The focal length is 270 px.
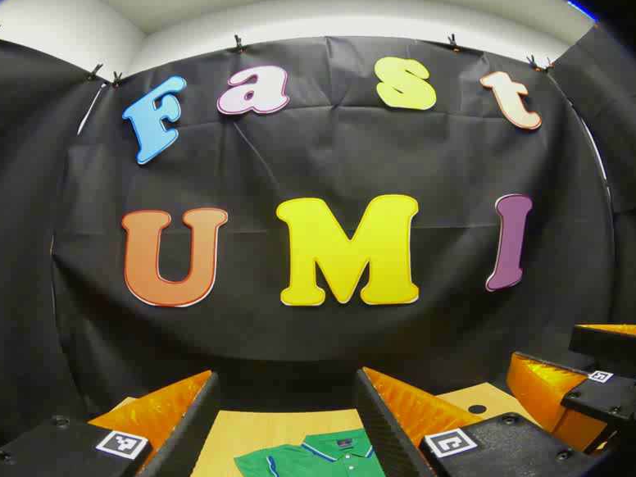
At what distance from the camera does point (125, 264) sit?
0.53 m

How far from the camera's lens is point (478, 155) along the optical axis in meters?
0.65

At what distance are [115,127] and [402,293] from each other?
105.7cm

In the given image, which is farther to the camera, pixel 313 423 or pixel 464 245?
pixel 464 245

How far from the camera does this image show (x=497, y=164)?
0.65 metres

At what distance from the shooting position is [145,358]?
0.50 metres

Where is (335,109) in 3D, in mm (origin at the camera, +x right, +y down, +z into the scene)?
(57, -404, 643)

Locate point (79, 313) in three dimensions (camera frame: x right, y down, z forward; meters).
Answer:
(-0.676, 0.233, 0.484)

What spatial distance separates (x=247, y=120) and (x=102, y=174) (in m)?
0.48

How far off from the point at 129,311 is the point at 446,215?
0.86 m

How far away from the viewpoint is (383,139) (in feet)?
2.10

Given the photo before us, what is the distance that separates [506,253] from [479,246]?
10.5 cm

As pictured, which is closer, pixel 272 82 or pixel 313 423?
pixel 313 423

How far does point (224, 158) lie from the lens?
0.61 m

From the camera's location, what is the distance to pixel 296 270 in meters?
0.57

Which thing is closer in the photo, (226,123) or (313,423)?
(313,423)

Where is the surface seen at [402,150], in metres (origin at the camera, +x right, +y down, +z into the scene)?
(0.230, -0.268, 0.642)

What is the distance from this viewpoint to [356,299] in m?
0.58

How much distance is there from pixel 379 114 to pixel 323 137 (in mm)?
195

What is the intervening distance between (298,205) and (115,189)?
0.53 meters

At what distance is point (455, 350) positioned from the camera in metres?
0.59
